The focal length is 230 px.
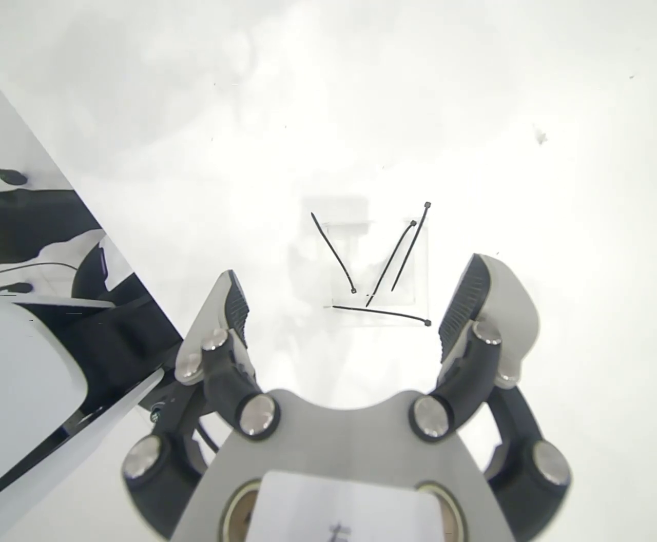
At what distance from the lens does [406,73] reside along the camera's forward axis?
0.209 meters

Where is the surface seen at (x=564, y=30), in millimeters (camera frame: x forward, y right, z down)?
(197, 188, -194)

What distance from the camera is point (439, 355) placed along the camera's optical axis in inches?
9.53

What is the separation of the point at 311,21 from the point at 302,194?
154 mm

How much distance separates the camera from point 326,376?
0.252 m

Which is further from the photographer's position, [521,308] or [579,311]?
[579,311]

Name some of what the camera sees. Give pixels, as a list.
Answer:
- small clear square sheet (422, 288)

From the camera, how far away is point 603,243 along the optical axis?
0.216 m

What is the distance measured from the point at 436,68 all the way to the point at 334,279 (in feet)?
0.717

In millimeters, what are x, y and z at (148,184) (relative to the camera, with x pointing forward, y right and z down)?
(237, -207, -72)

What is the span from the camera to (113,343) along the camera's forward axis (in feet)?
1.579

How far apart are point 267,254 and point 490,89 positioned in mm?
263

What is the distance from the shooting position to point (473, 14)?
20.0 centimetres

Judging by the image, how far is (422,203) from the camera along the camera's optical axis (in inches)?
8.78

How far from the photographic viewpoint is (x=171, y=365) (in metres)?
0.561

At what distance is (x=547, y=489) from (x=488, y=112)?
0.255 metres

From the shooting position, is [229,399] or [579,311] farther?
[579,311]

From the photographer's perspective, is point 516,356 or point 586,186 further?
point 586,186
